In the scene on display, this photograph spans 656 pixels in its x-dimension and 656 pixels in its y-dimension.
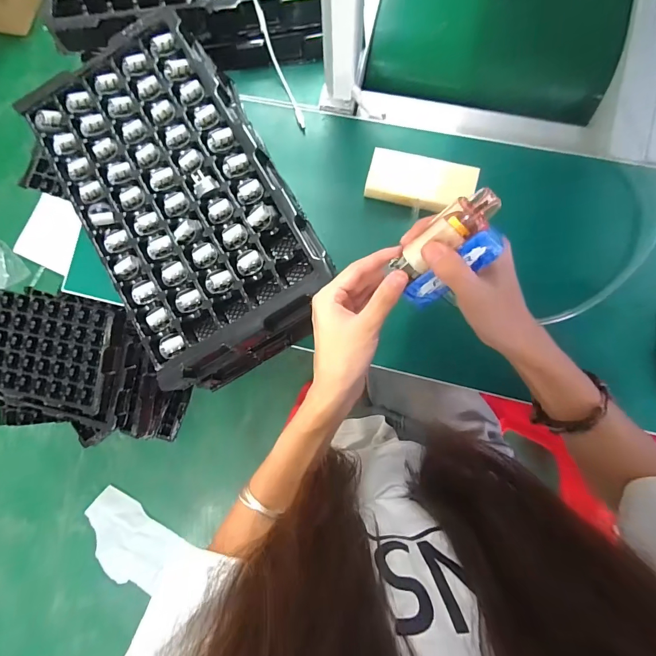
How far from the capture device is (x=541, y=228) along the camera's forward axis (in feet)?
1.553

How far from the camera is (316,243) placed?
393 mm

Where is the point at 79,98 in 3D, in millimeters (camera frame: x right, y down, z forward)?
(-275, -253, 386)

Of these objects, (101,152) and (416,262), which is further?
(101,152)

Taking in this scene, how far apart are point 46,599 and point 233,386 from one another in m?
0.990

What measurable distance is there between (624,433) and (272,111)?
0.507m

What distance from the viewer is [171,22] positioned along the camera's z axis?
14.95 inches

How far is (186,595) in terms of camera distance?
1133mm

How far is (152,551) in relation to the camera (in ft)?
3.771

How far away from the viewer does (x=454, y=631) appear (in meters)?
0.222

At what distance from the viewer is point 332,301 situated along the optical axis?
312mm

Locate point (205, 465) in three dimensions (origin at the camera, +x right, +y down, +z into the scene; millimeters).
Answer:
(-375, 415, 1109)

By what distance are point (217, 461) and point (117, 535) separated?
0.420 meters

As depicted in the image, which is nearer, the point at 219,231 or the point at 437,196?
the point at 219,231

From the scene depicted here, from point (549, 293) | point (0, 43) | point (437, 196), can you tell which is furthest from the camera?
point (0, 43)

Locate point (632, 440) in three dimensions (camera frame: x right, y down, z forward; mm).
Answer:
(257, 95, 339)

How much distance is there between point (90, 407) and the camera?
678 millimetres

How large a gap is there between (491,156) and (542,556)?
0.431 meters

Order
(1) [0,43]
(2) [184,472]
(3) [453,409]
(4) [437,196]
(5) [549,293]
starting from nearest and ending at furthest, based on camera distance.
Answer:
(4) [437,196] → (5) [549,293] → (3) [453,409] → (2) [184,472] → (1) [0,43]

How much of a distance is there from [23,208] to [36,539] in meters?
1.182

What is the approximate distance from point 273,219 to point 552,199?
0.340 metres

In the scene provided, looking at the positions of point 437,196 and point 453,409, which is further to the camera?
point 453,409

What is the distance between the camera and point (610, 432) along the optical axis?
338mm
